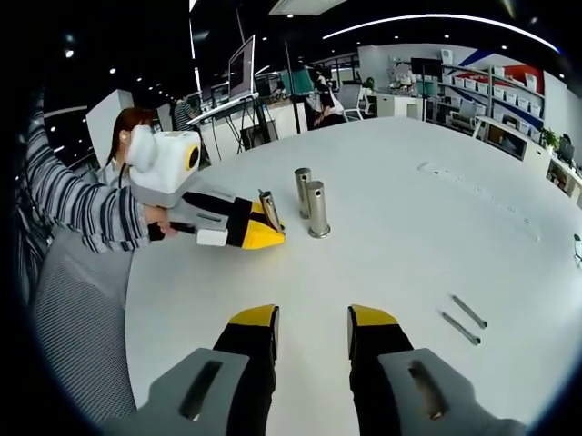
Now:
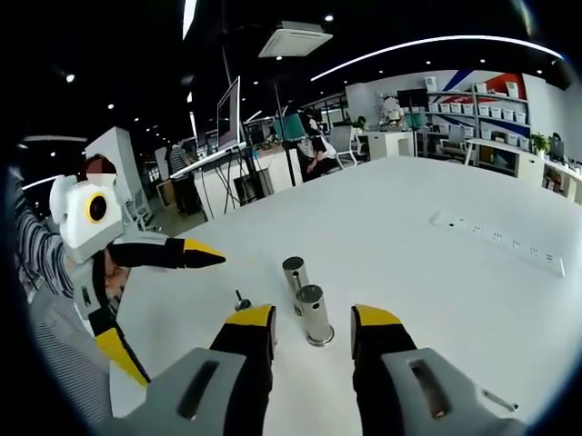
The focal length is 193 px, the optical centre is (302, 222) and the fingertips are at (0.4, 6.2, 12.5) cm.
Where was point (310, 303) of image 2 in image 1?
[313, 190]
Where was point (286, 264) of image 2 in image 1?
[297, 171]
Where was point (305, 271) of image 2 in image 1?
[310, 174]
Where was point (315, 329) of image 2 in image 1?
[315, 222]
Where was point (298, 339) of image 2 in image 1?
[301, 235]
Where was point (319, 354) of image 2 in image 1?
[318, 246]
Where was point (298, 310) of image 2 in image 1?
[303, 214]
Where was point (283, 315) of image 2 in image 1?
[289, 218]
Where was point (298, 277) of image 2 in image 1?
[306, 180]
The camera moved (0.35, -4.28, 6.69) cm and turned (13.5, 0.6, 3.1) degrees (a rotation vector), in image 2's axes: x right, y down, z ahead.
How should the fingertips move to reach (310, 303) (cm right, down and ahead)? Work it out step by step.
Same point in image 1: (313, 190)
Lens distortion: too large to triangulate
Depth: about 12.5 cm
Right of the camera: about 0.5 cm
Down from the camera: about 5.7 cm
Offset = (right, down, depth) - fingertips = (0.5, 5.7, 12.5) - (0.4, 6.2, 12.5) = (0.1, -0.5, 0.0) cm
Between the fingers? yes
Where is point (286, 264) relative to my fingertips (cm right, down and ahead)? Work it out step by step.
Same point in image 1: (297, 171)
Lens distortion: small
Corrected for the turn = (297, 171) rotated by (-13.5, -0.6, -3.1) degrees = (294, 218)
Shift in y = 218 - 264 = -46 px
Pixels from centre = 218 - 222 = -4 px
Depth = (focal length * move down - pixels from centre * move ahead) / shift = (193 * (-4.28) - (-4) * 6.69) / (-46) = (-826.04 - (-26.76)) / (-46) = -799.28 / (-46) = 17.4 cm
Right of the camera = (x - centre x) * depth / focal length = (286 - 302) * 17.4 / 193 = -1.4 cm
Down from the camera = (y - centre y) * depth / focal length = (264 - 222) * 17.4 / 193 = 3.8 cm
Offset = (right, down, depth) - fingertips = (-1.4, 3.8, 17.4) - (0.4, 6.2, 12.5) = (-1.8, -2.4, 4.9) cm
Between the fingers? no
